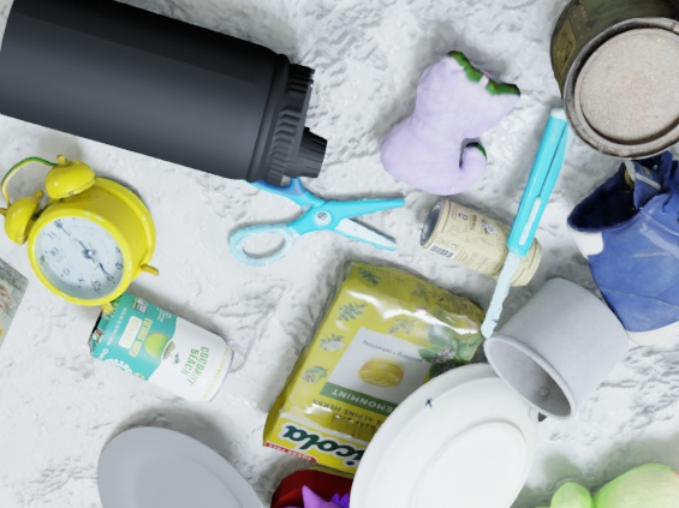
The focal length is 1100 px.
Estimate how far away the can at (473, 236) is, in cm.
78.1
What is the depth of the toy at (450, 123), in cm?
73.0
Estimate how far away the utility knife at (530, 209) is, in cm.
75.5
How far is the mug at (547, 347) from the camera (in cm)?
81.0
